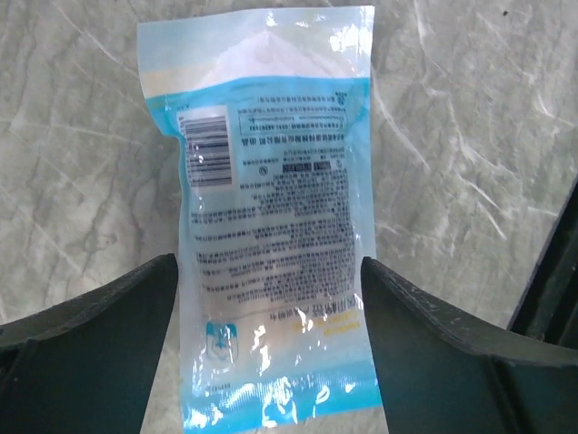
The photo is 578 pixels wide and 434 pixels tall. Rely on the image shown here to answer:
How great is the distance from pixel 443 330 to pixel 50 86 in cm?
16.3

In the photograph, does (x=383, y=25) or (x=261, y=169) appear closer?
(x=261, y=169)

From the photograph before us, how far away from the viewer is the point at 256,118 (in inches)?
5.90

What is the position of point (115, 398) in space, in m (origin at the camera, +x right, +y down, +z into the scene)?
(-0.043, 0.045, 0.096)

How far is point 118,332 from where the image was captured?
9.8 centimetres

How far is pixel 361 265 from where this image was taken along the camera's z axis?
17.6 centimetres

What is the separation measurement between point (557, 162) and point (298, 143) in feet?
0.47

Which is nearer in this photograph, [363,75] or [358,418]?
[363,75]

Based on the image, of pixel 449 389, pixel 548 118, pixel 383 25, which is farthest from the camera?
pixel 548 118

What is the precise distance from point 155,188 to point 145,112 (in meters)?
0.03

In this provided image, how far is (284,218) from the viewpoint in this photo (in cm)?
16.2

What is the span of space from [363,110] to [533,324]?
145mm

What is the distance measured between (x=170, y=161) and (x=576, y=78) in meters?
0.21

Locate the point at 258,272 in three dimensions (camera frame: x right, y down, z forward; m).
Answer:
(-0.013, 0.023, 0.162)

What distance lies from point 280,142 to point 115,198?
0.07 meters

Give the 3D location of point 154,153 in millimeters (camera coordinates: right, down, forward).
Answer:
(-56, -26, 162)

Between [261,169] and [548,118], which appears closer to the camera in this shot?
[261,169]

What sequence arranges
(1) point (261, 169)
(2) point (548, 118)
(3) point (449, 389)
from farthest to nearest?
1. (2) point (548, 118)
2. (1) point (261, 169)
3. (3) point (449, 389)

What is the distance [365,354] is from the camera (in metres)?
0.18

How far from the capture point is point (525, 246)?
0.664 ft

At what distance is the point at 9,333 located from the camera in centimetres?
7.4

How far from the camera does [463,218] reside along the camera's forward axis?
0.636 ft

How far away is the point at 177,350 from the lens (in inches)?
6.72
